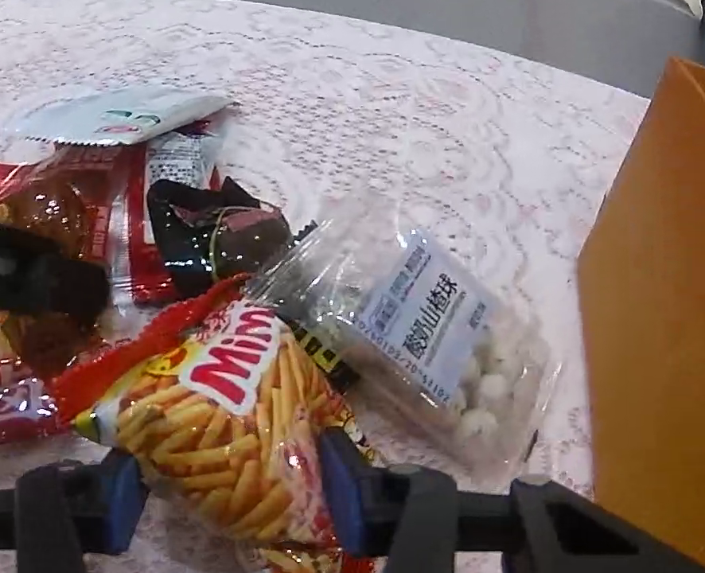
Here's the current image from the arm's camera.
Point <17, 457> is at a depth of 6.6 inches.
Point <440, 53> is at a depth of 16.4 inches.
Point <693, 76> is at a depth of 7.9 inches.
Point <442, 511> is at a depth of 3.4 inches.
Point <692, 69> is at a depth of 7.8 inches.
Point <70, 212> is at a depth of 8.1 inches.
